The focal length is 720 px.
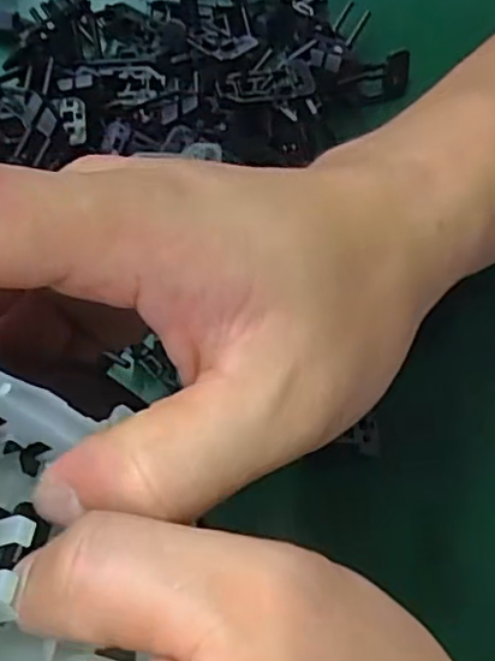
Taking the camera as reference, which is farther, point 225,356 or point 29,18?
point 29,18

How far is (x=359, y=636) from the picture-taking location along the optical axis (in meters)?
0.13

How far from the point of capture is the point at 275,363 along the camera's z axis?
0.16 m

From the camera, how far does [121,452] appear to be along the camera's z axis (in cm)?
15.0

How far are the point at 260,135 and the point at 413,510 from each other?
0.17 m

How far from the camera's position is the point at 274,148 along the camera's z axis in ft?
1.04

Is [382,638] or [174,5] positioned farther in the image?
[174,5]

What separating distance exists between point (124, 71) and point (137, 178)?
0.18 m

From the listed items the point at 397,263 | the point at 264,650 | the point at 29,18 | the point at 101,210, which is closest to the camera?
the point at 264,650

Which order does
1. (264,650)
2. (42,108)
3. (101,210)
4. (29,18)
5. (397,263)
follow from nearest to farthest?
(264,650)
(101,210)
(397,263)
(42,108)
(29,18)

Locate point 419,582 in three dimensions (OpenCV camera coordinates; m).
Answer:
(0.066, 0.096, 0.275)

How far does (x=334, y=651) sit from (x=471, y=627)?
0.16m

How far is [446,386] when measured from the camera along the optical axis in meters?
0.29

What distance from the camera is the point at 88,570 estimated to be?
0.13 meters

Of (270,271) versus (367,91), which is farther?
(367,91)

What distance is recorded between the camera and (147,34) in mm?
332

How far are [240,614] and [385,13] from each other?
34.2cm

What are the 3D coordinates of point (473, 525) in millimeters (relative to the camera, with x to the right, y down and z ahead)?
(88, 76, 283)

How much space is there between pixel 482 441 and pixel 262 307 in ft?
0.55

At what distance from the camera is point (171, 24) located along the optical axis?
32.8 cm

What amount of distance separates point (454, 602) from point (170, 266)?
7.53 inches

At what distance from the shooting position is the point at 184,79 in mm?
316

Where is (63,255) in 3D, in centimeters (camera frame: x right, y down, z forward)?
(-3.6, -1.5, 14.2)
